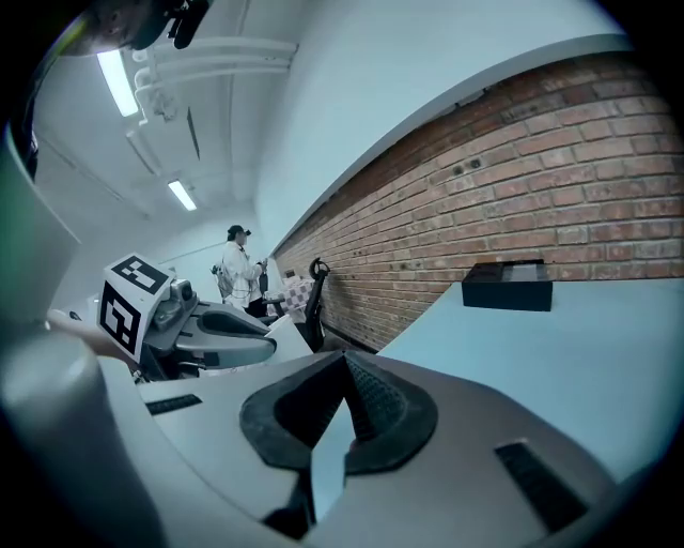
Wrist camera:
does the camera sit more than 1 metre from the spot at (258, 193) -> Yep
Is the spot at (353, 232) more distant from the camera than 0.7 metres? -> Yep
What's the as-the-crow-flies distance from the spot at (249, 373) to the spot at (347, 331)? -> 1.77 metres
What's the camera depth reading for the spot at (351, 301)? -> 1.45 metres
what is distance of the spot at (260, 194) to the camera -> 2.82 metres
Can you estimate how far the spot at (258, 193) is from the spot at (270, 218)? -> 1.04 metres
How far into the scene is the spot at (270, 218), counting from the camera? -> 2.58 metres
